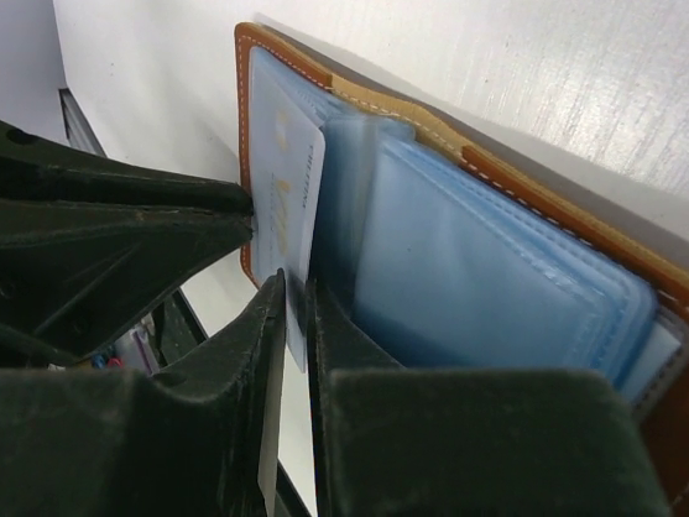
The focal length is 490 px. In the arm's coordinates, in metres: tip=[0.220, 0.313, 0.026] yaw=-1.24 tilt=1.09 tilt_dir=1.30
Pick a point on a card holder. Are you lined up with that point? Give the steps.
Card holder: pixel (663, 377)
Where the gripper would land, going straight down: (296, 287)
Error right in the picture ≈ 0.093 m
Error up in the picture ≈ 0.023 m, after correcting for the viewing angle (in raw pixels, the point is below the landing spot)
Picture right, in the arm's axes = (cos(yaw), sin(yaw)) = (cos(-1.24), sin(-1.24)) = (0.325, -0.946)
Picture up, in the arm's axes = (-sin(yaw), cos(yaw)) = (0.946, 0.325)
Move = error right * picture right + error up * picture up = 0.093 * (0.325, -0.946) + 0.023 * (0.946, 0.325) = (0.052, -0.081) m
Goal = tip + move = (0.220, 0.313) + (0.052, -0.081) = (0.272, 0.232) m
Length of the move = sqrt(0.052^2 + (-0.081)^2) = 0.096 m
Lined up (within 0.02 m)? 0.096 >= 0.02, so no
